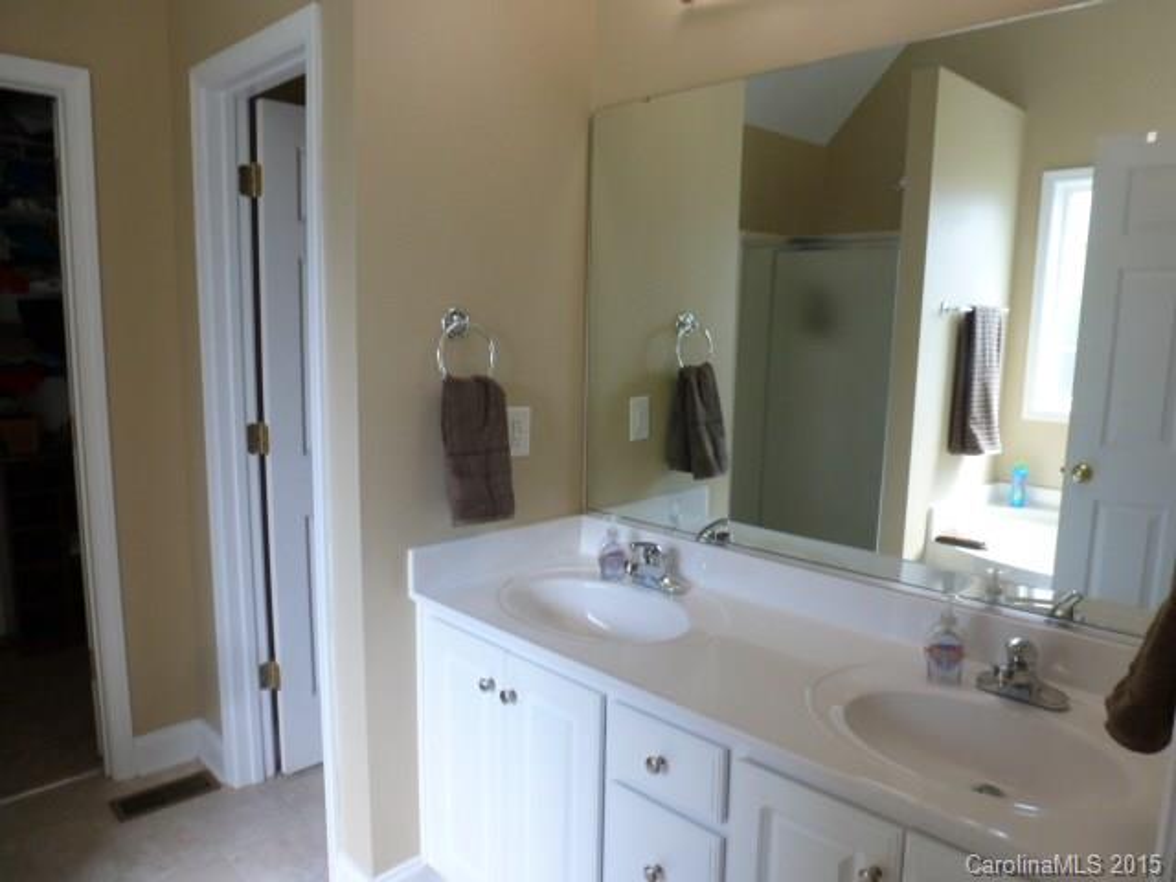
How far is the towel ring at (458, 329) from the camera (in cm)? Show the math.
Opposite edges: (449, 308), (448, 374)
Actual size ≈ 15.5 cm
Apparent size = √((449 − 448)² + (374 − 308)²) = 66 px
Focal length ≈ 820 px
Depth = focal length × actual size / apparent size = 820 × 15.5 / 66 = 192.6 cm
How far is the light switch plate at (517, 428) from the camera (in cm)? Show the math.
Opposite edges: (519, 405), (519, 457)
Actual size ≈ 13.3 cm
Apparent size = 457 − 405 = 52 px
Depth = focal length × actual size / apparent size = 820 × 13.3 / 52 = 209.7 cm
